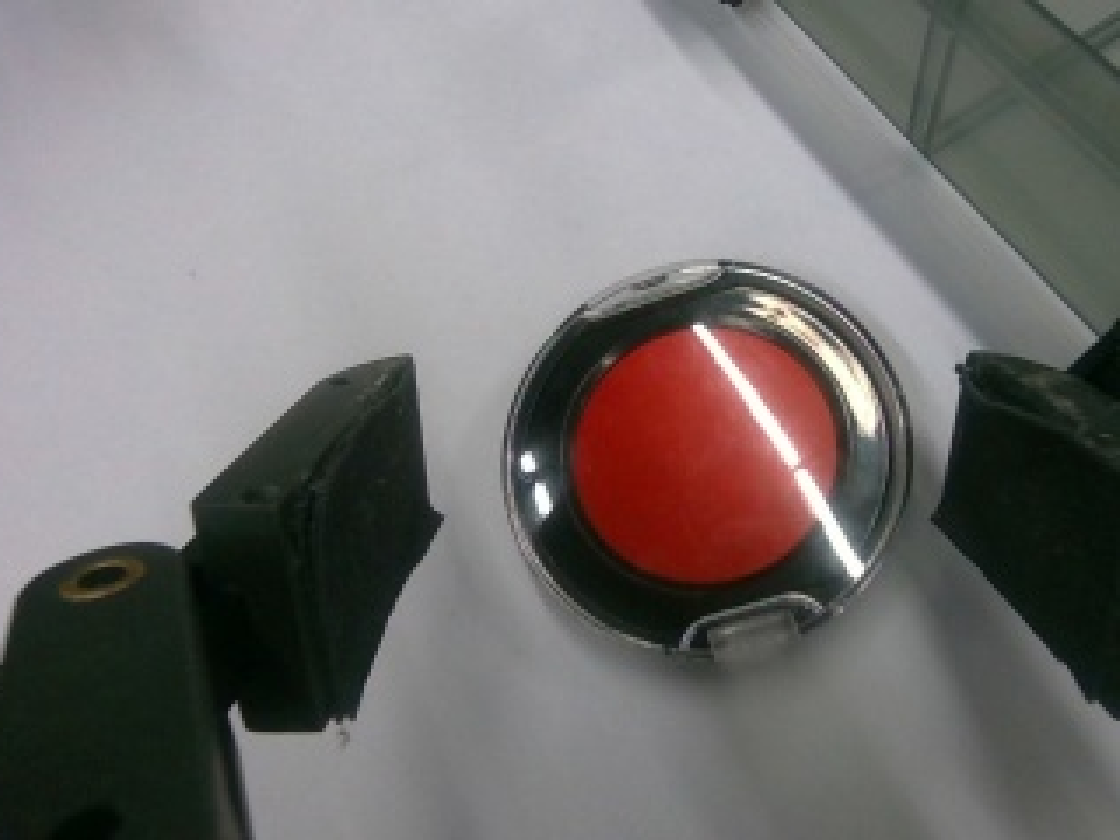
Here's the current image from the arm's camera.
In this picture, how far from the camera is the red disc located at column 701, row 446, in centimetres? 11.5 centimetres
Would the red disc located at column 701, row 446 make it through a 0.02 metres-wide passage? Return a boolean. false
